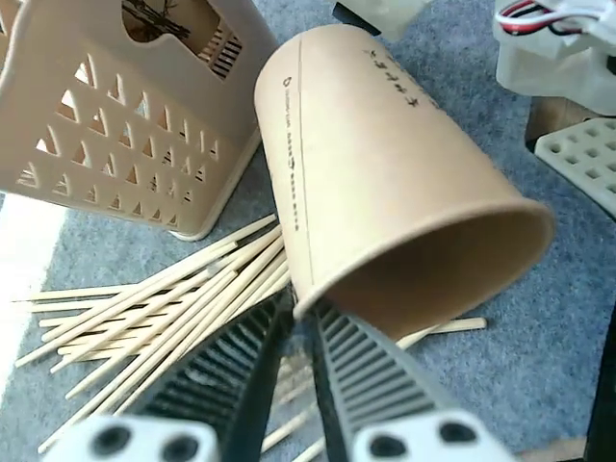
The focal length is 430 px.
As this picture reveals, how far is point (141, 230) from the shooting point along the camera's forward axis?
1.014ft

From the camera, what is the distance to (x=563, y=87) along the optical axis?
7.99 inches

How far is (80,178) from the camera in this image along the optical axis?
0.190 meters

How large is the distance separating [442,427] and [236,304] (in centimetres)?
20.2

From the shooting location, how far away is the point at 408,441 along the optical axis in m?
0.073

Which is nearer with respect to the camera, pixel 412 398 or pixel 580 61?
pixel 412 398

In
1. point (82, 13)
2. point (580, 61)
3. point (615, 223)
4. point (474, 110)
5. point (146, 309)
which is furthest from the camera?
point (146, 309)

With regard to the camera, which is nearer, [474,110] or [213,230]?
[474,110]

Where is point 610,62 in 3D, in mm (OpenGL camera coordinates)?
(124, 69, -177)

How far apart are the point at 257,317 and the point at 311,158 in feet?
0.158

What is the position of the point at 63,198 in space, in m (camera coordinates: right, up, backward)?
(-0.107, 0.014, -0.189)

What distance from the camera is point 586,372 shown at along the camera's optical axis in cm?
20.5

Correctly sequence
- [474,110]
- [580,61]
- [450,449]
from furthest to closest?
[474,110]
[580,61]
[450,449]

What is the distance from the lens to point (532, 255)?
13.3cm

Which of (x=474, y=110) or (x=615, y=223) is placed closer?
(x=615, y=223)

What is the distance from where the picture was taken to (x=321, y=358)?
0.104 meters

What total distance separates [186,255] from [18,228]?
16.6 cm

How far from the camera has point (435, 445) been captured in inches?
2.83

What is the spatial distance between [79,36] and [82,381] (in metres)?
0.240

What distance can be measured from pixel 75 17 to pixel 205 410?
0.143 meters

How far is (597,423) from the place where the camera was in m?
0.198

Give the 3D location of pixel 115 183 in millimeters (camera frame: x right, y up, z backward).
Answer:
(-92, 22, -207)

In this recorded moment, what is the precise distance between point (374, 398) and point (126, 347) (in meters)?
0.244
